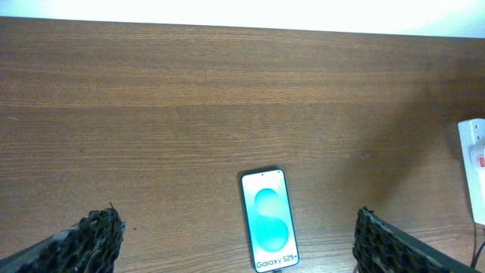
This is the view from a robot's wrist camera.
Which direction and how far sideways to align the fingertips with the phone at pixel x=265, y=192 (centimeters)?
3.7 centimetres right
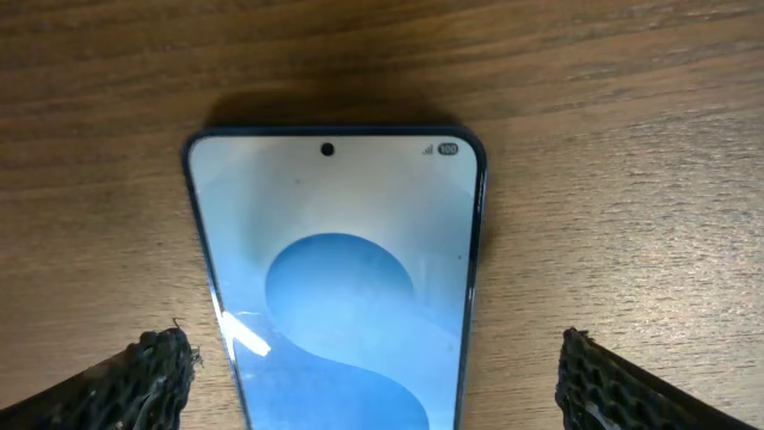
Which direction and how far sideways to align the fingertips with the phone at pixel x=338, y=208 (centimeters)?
1.0 centimetres left
